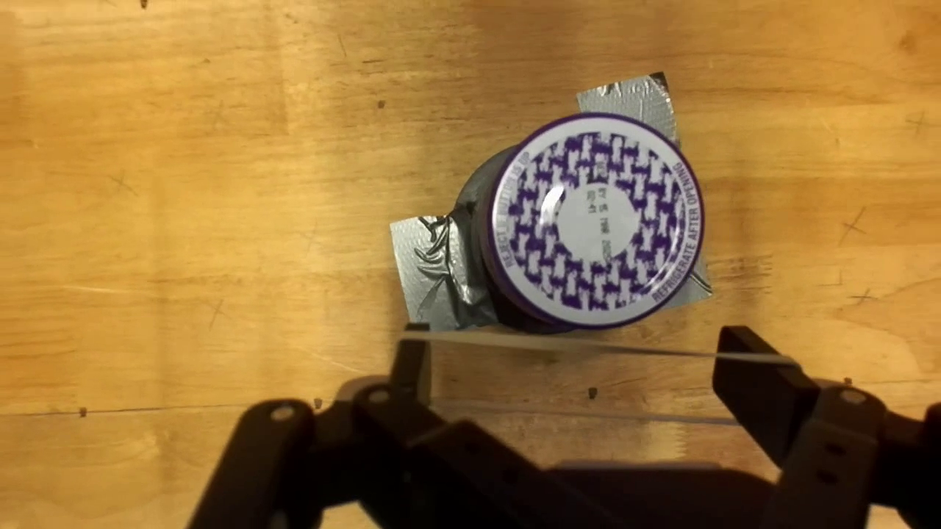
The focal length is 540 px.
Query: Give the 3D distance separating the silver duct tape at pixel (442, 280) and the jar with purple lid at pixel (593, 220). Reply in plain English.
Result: 146mm
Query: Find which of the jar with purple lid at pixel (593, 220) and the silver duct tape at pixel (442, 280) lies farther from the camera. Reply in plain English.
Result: The silver duct tape is the farther one.
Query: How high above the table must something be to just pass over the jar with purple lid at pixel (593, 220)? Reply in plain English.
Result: It reaches 136mm.
